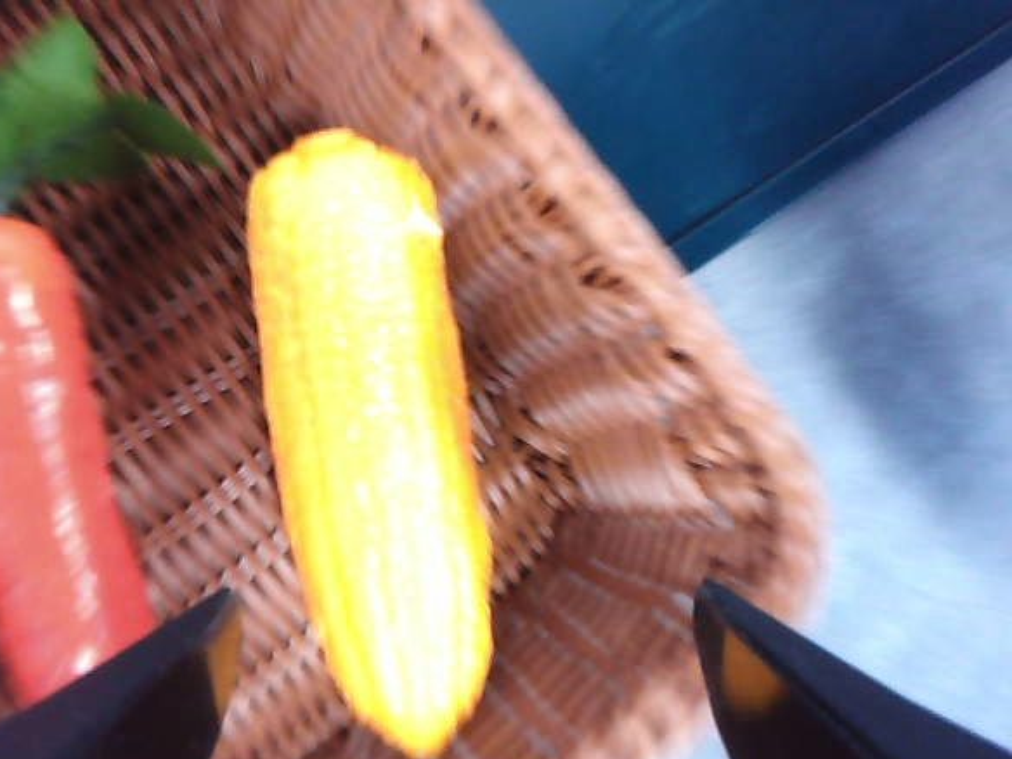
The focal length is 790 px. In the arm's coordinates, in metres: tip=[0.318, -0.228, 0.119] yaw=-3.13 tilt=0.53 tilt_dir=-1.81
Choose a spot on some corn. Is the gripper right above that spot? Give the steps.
Corn: at (366, 434)
Spot straight below the gripper: (445, 587)
Gap right in the image ≈ -0.017 m
Gap up in the image ≈ 0.032 m
Image right, in the arm's axes = (cos(yaw), sin(yaw)) = (cos(-3.13), sin(-3.13)) = (-1.000, -0.012)
Image up, in the arm's axes = (-sin(yaw), cos(yaw)) = (0.012, -1.000)
Move = gap right × image right + gap up × image up = -0.017 × (-1.000, -0.012) + 0.032 × (0.012, -1.000) = (0.017, -0.032) m
Goal = tip + move = (0.318, -0.228) + (0.017, -0.032) = (0.335, -0.260) m
Distance to move = √(0.017² + (-0.032)²) = 0.036 m
Lined up (within 0.02 m)? 0.036 ≥ 0.02, so no
